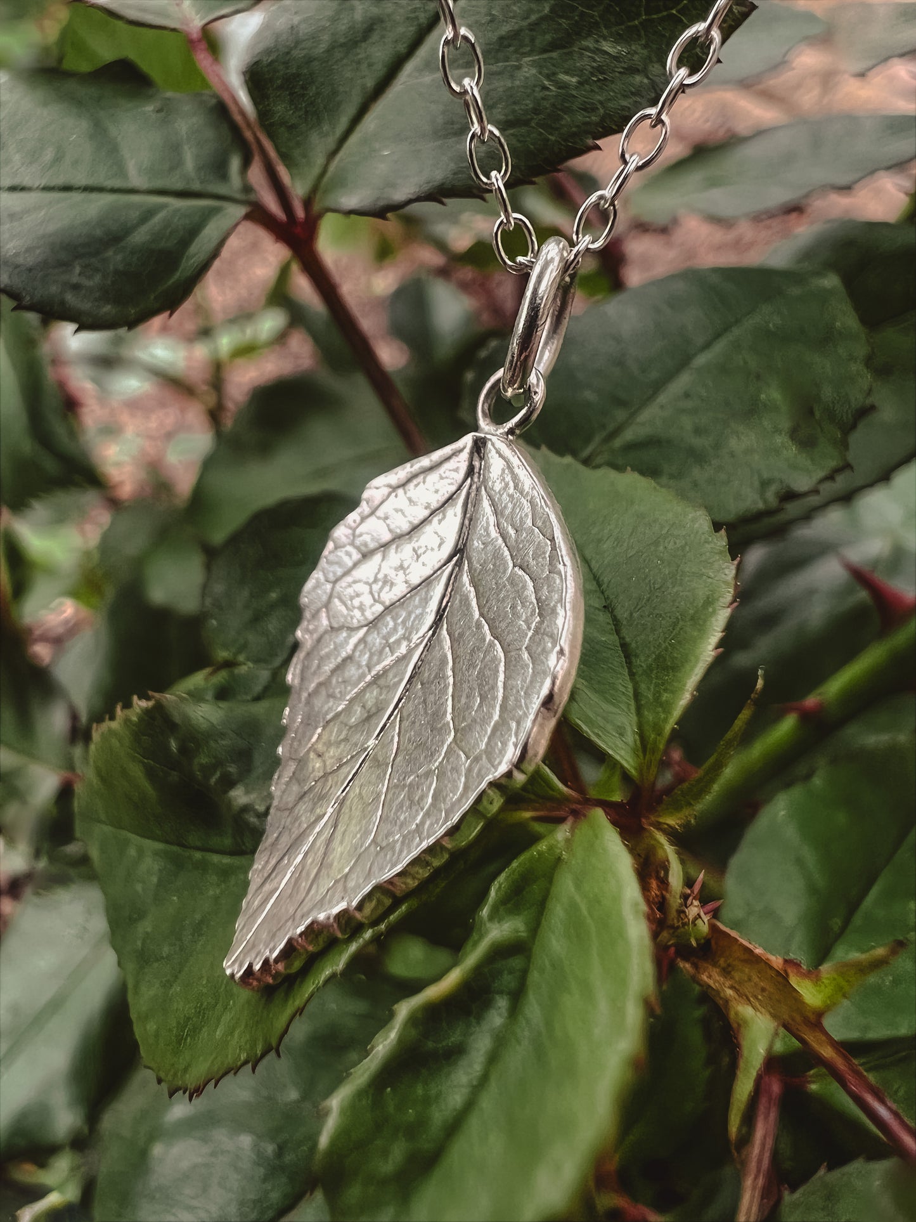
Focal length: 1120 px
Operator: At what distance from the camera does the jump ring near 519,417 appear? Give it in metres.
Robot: 0.06
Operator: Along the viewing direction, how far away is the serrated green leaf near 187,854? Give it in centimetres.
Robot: 6
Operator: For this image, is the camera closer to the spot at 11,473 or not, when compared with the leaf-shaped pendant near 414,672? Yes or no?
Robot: no
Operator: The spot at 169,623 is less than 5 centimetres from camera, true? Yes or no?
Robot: no
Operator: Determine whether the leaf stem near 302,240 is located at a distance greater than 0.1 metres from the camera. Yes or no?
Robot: no
